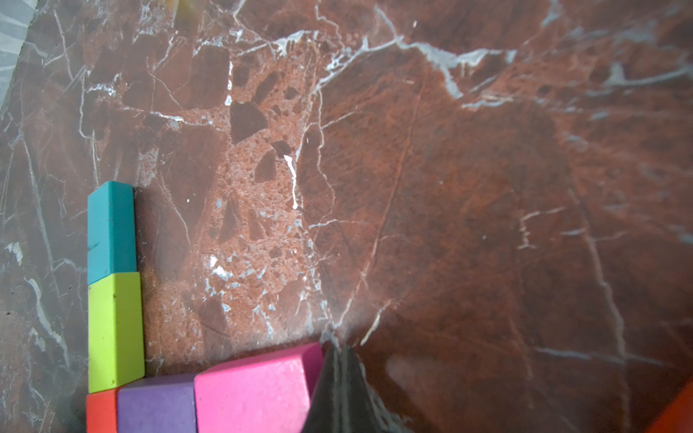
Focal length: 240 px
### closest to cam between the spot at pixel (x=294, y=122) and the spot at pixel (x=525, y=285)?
The spot at pixel (x=525, y=285)

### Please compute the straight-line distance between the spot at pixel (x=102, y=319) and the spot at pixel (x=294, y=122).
159 mm

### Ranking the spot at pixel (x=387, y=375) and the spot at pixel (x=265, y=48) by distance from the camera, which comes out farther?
The spot at pixel (x=265, y=48)

